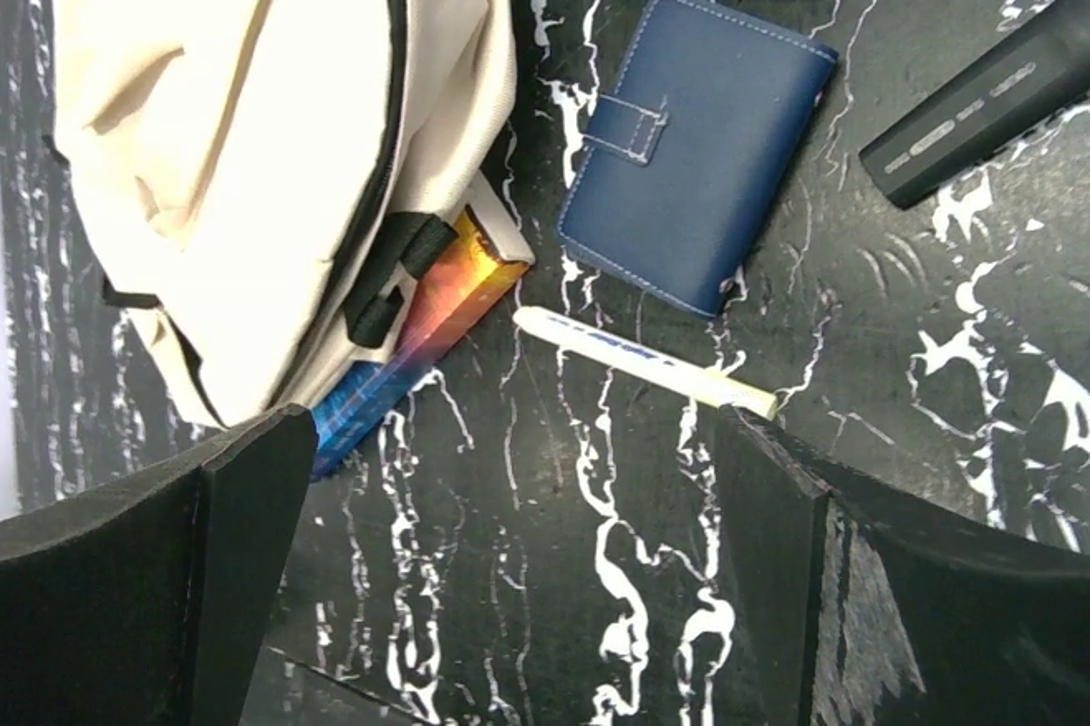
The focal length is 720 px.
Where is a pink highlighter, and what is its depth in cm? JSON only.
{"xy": [1067, 55], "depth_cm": 20.2}
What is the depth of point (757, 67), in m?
0.250
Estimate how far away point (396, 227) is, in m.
0.294
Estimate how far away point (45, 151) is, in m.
0.654
